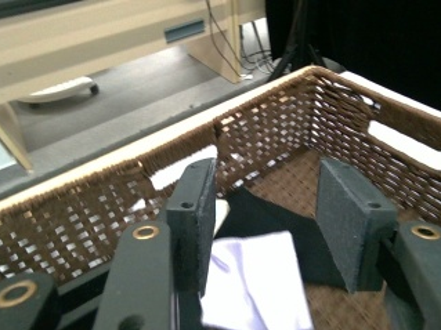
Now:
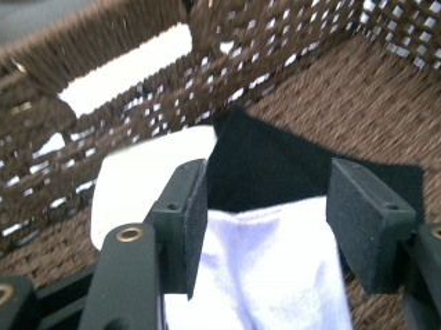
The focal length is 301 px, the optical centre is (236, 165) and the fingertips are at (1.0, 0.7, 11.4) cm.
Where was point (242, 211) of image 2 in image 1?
[245, 236]
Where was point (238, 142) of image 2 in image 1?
[242, 205]
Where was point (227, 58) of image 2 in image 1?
[235, 162]
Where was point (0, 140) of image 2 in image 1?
[117, 200]
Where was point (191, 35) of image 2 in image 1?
[217, 150]
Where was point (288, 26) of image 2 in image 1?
[268, 145]
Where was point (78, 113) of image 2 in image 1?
[155, 188]
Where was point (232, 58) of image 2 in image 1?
[238, 162]
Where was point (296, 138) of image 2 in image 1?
[275, 206]
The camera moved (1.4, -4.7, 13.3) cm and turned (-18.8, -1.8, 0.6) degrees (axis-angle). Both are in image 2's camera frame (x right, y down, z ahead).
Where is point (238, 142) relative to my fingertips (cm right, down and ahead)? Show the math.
Match in image 1: (242, 205)
Lens distortion: small
Corrected for the turn = (242, 205) rotated by (18.8, 1.8, -0.6) degrees = (252, 105)
Parallax in y = 105 - 142 = -37 px
Pixels from centre = 105 - 165 = -60 px
Depth = (focal length · move down - pixels from centre · move ahead) / parallax = (301 · (-4.7) - (-60) · 13.3) / (-37) = (-1414.7 - (-798)) / (-37) = -616.7 / (-37) = 16.7 cm
Right of the camera = (x - centre x) · depth / focal length = (238 - 236) · 16.7 / 301 = 0.1 cm
Down from the camera = (y - centre y) · depth / focal length = (142 - 165) · 16.7 / 301 = -1.3 cm
Offset = (right, down, depth) - fingertips = (0.1, -1.3, 16.7) - (1.0, 0.7, 11.4) = (-0.9, -2.0, 5.3) cm
Between the fingers? no
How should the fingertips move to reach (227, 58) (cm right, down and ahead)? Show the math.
Match in image 1: (235, 162)
Lens distortion: small
Corrected for the turn = (235, 162) rotated by (18.8, 1.8, -0.6) degrees = (244, 59)
Parallax in x = 244 - 227 = 17 px
Pixels from centre = 244 - 236 = 8 px
Depth = (focal length · move right - pixels from centre · move ahead) / parallax = (301 · 1.4 - 8 · 13.3) / 17 = (421.4 - 106.4) / 17 = 315 / 17 = 18.5 cm
Right of the camera = (x - centre x) · depth / focal length = (227 - 236) · 18.5 / 301 = -0.6 cm
Down from the camera = (y - centre y) · depth / focal length = (58 - 165) · 18.5 / 301 = -6.6 cm
Offset = (right, down, depth) - fingertips = (-0.6, -6.6, 18.5) - (1.0, 0.7, 11.4) = (-1.6, -7.3, 7.1) cm
Between the fingers? no
